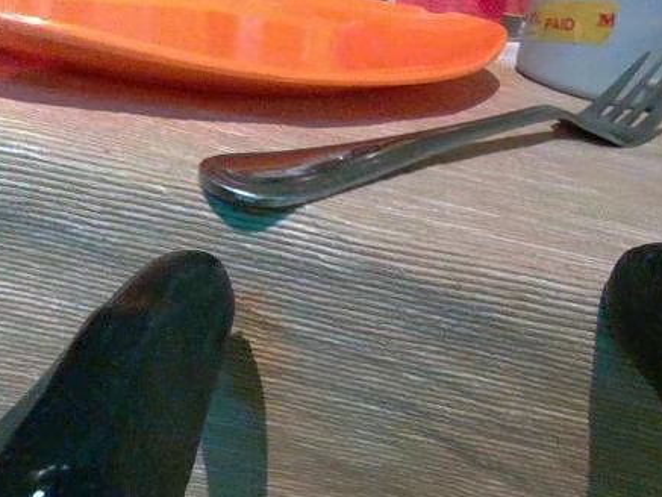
camera to the spot at (268, 368) distance pls
Measure in meters. It's about 0.120 meters away.
Quick one: depth of the spot at (28, 206)? Measure in meters. 0.118 meters or so.
please estimate depth for the spot at (334, 432)
Measure in meters. Roughly 0.123 meters.
how far between the spot at (28, 206) and the spot at (105, 256)
Measure in meters. They're about 0.017 meters apart.
